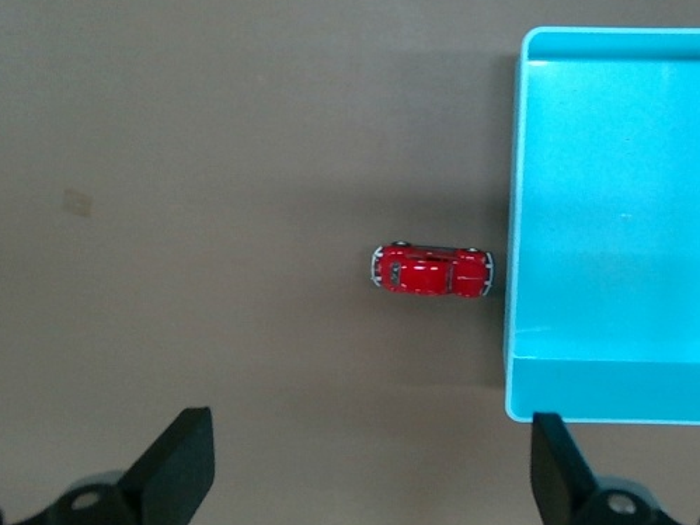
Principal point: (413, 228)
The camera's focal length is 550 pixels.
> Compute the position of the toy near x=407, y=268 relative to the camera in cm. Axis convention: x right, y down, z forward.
(-0.5, 3.8, 50.4)
